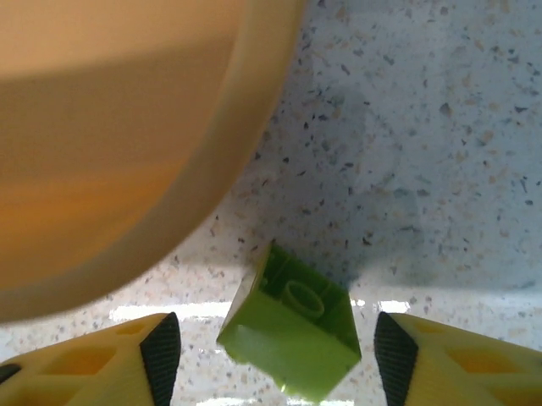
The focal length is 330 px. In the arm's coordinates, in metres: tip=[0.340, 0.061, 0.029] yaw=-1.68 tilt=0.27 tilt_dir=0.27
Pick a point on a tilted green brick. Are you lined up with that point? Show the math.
Tilted green brick: at (292, 334)
Spot straight below the gripper: (277, 329)
Error right in the picture ~ 0.004 m
Error up in the picture ~ 0.007 m
Picture right, in the arm's axes = (cos(yaw), sin(yaw)) = (cos(-1.68), sin(-1.68)) = (-0.109, -0.994)
Picture up, in the arm's axes = (-sin(yaw), cos(yaw)) = (0.994, -0.109)
Move = error right * picture right + error up * picture up = 0.004 * (-0.109, -0.994) + 0.007 * (0.994, -0.109) = (0.007, -0.005) m
New position = tip + move = (0.340, 0.061) + (0.007, -0.005) = (0.347, 0.056) m
Length of the move = sqrt(0.007**2 + (-0.005)**2) = 0.009 m
Lined up (within 0.02 m)? 0.009 < 0.02, so yes
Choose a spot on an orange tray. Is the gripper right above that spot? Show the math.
Orange tray: at (102, 152)
Spot straight below the gripper: (277, 329)
Error right in the picture ~ -0.058 m
Error up in the picture ~ 0.049 m
Picture right, in the arm's axes = (cos(yaw), sin(yaw)) = (cos(-1.68), sin(-1.68)) = (-0.109, -0.994)
Picture up, in the arm's axes = (-sin(yaw), cos(yaw)) = (0.994, -0.109)
Move = error right * picture right + error up * picture up = -0.058 * (-0.109, -0.994) + 0.049 * (0.994, -0.109) = (0.055, 0.052) m
New position = tip + move = (0.340, 0.061) + (0.055, 0.052) = (0.395, 0.113) m
Length of the move = sqrt(0.055**2 + 0.052**2) = 0.076 m
Lined up (within 0.02 m)? 0.076 >= 0.02, so no
